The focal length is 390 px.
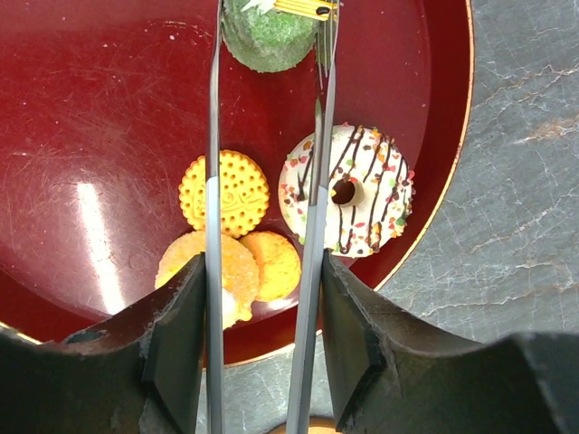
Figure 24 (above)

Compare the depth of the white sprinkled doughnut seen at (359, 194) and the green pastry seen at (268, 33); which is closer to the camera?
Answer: The green pastry.
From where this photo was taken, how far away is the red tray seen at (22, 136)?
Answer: 0.199m.
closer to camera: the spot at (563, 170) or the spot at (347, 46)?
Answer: The spot at (347, 46).
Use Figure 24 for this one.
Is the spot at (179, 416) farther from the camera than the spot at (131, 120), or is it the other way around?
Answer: The spot at (131, 120).
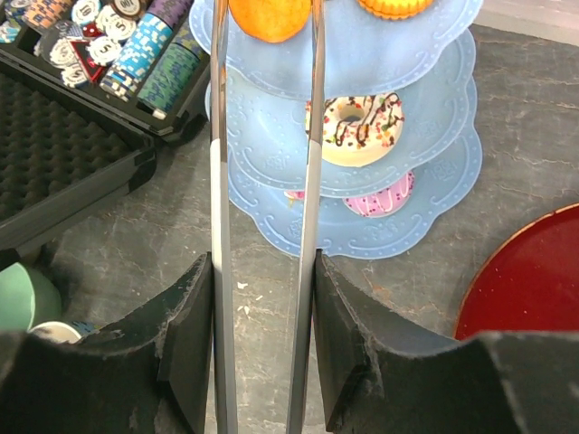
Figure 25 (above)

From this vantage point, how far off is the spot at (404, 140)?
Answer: 0.279m.
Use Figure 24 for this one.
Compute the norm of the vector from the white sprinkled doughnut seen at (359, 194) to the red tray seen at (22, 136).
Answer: 0.179m.
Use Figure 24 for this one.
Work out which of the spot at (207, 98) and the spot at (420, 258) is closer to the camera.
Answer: The spot at (207, 98).
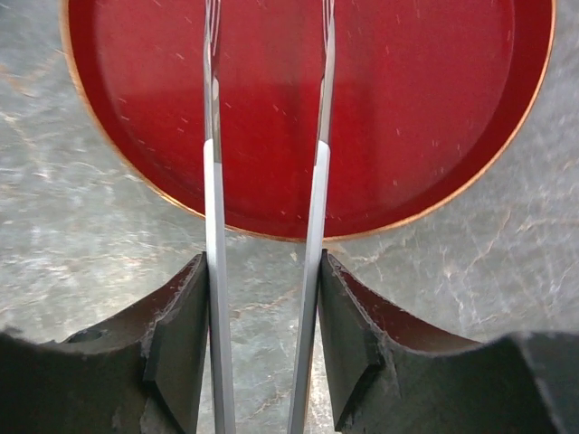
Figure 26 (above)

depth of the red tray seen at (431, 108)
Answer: 0.263m.
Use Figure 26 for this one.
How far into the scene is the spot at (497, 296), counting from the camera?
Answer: 0.260m.
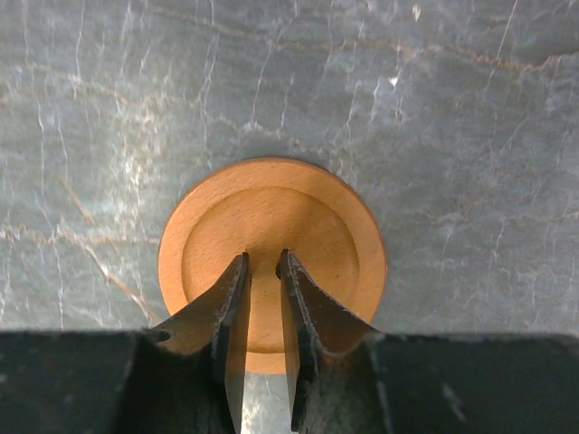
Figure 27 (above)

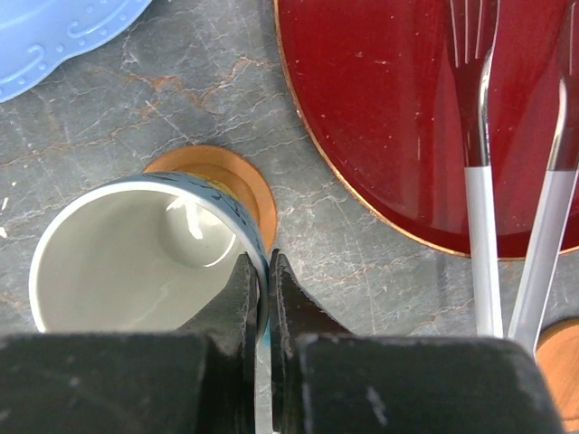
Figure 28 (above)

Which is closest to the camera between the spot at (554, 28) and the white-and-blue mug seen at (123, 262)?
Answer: The white-and-blue mug seen at (123, 262).
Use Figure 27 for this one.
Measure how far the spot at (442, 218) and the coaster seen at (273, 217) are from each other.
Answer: 0.067m.
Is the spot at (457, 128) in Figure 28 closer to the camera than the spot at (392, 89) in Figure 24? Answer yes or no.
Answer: No.
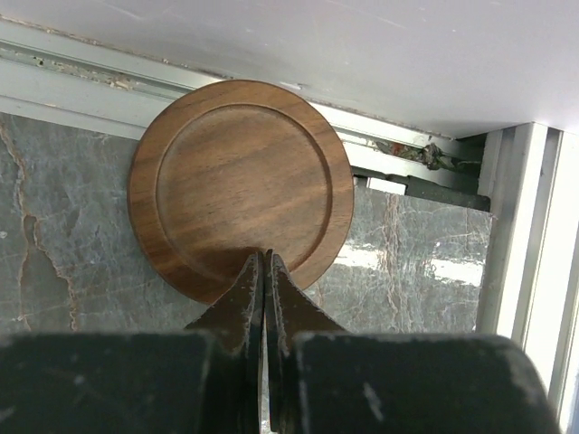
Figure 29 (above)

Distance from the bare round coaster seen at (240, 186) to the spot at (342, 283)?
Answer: 0.062m.
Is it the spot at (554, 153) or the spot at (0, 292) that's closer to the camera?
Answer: The spot at (0, 292).
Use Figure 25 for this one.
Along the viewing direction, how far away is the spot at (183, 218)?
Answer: 0.428m.
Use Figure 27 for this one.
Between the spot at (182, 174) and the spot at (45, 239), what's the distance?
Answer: 0.065m.
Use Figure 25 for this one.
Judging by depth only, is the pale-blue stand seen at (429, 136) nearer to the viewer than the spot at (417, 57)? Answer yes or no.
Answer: No.
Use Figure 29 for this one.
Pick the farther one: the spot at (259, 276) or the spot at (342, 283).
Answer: The spot at (342, 283).
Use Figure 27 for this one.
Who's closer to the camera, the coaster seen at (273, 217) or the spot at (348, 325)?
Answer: The spot at (348, 325).
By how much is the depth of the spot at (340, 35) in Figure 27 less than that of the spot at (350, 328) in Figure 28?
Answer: 0.128m.
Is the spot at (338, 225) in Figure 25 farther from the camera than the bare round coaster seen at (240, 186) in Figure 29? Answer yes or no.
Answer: Yes.
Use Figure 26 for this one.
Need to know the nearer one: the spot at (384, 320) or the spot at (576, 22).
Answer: The spot at (384, 320).
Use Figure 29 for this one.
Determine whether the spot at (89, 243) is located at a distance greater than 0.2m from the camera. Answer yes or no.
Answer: No.
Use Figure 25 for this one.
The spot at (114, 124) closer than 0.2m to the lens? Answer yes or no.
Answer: No.
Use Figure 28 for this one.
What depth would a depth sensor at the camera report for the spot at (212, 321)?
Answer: 0.083m.
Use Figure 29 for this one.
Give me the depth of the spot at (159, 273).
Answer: 0.142m.
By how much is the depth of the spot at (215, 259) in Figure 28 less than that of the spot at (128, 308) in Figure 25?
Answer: 0.214m.
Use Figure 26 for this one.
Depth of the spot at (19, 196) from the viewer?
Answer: 0.248m.
